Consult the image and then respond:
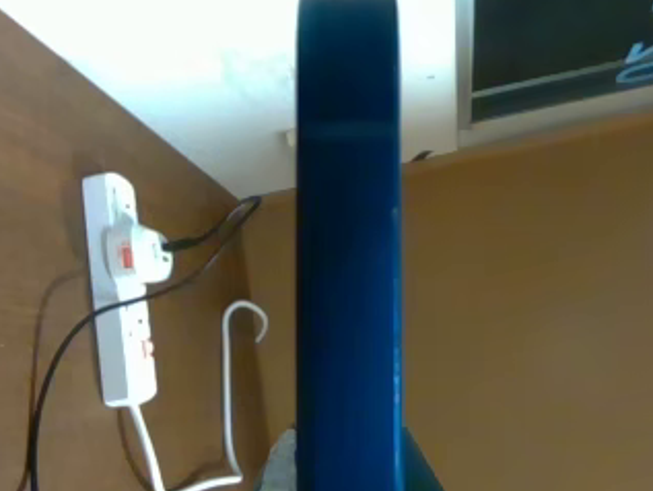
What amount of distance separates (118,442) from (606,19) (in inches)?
28.01

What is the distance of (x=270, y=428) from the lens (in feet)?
3.332

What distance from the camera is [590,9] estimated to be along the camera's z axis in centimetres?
76.1

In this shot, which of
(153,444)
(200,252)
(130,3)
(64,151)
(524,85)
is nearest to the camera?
(130,3)

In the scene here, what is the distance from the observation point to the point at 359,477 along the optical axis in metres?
0.067

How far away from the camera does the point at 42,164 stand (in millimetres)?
546

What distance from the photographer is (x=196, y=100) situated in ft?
2.400

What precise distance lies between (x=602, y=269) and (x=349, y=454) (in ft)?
3.184

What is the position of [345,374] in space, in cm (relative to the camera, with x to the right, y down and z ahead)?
(0.2, 1.3, 6.7)

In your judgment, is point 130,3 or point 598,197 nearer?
point 130,3

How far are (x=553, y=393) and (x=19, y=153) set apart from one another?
29.28 inches

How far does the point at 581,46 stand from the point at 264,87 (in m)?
0.427

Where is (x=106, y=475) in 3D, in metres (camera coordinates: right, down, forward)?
(-0.179, 0.186, 0.556)

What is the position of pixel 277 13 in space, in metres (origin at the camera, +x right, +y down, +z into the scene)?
(-0.044, -0.209, 0.597)

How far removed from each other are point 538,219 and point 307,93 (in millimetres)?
969

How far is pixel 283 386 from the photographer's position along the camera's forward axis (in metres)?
1.032

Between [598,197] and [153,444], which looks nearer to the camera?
[153,444]

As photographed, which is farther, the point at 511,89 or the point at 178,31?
the point at 511,89

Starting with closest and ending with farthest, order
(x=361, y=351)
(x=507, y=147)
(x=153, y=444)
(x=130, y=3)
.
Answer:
1. (x=361, y=351)
2. (x=130, y=3)
3. (x=153, y=444)
4. (x=507, y=147)

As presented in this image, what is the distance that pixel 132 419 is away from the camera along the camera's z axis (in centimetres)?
60.8

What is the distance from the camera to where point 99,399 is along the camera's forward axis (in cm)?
56.9

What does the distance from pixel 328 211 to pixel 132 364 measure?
1.810ft

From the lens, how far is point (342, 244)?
68 mm
